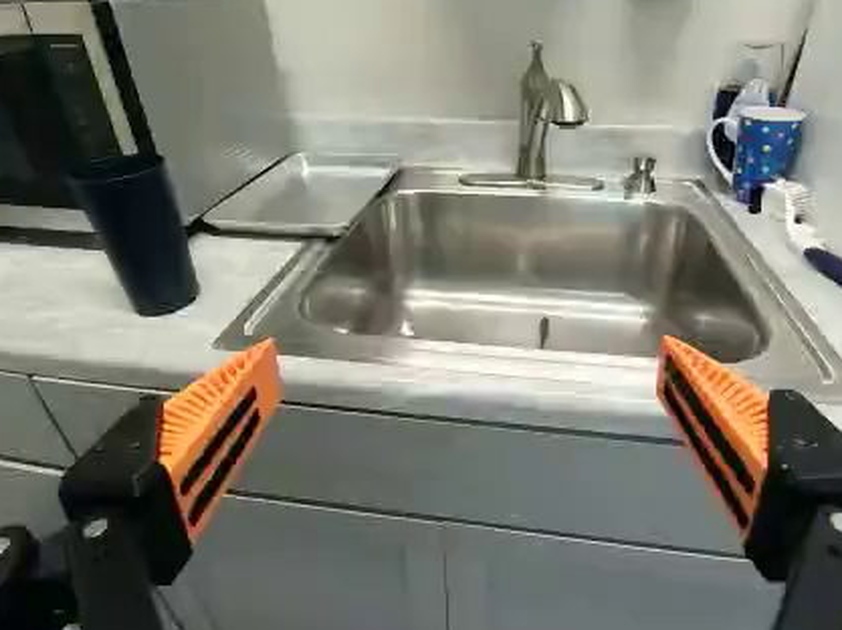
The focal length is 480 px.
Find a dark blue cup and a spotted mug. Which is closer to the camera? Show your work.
Dark blue cup: pixel (138, 239), depth ≈ 49.8 cm
Spotted mug: pixel (768, 146), depth ≈ 72.9 cm
Compare the depths: 49.8 < 72.9
Closer to the camera: dark blue cup
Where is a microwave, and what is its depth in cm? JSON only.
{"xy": [196, 93], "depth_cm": 67.7}
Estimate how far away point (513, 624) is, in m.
0.590
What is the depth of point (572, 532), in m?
0.503
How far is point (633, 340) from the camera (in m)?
0.800
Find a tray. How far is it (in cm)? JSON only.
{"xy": [305, 192], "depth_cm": 83.8}
